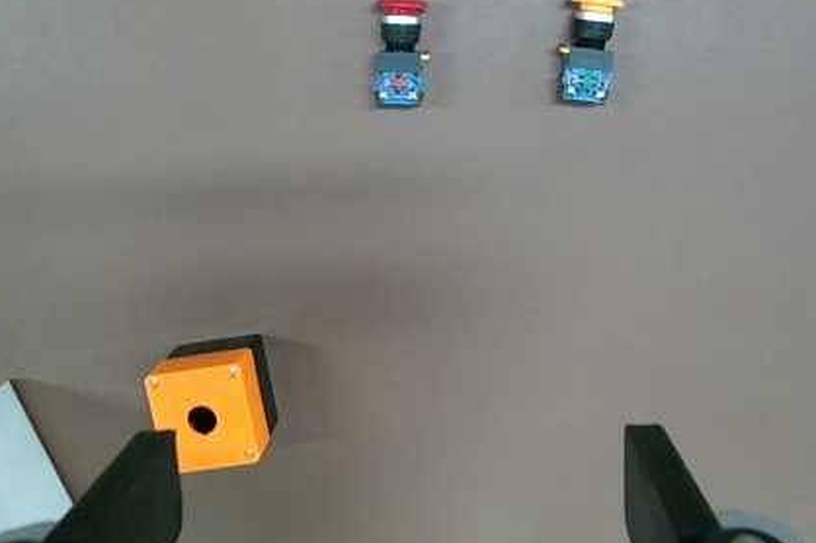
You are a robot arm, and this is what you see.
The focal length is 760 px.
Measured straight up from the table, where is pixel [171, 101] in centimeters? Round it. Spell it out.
zero centimetres

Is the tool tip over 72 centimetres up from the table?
no

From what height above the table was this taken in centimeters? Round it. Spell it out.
fifty-eight centimetres

